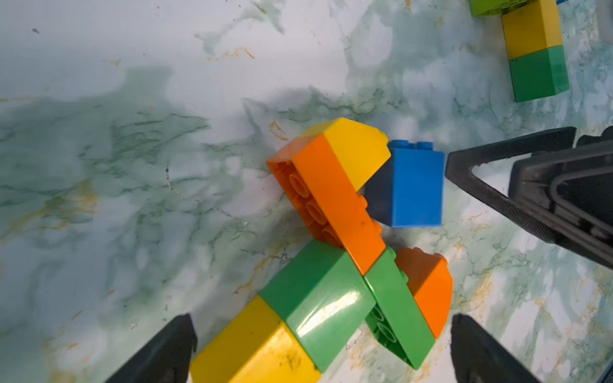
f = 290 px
depth from camera for the spot at (129, 74)
In cm, please. No need to be exact.
Answer:
12
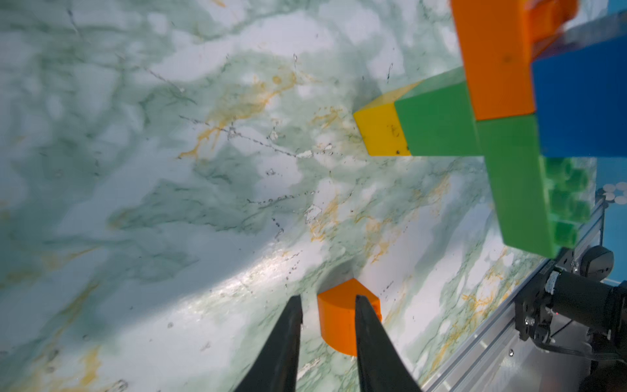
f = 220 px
depth from camera for the spot at (339, 99)
In cm, please. No need to be exact.
Answer:
15
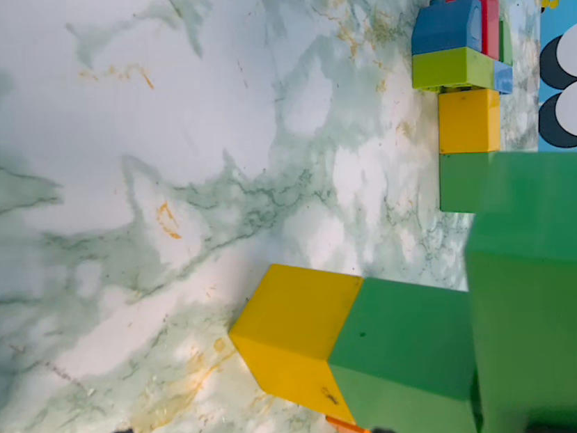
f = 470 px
depth from camera for the spot at (207, 308)
In cm, please. No need to be exact.
Answer:
15
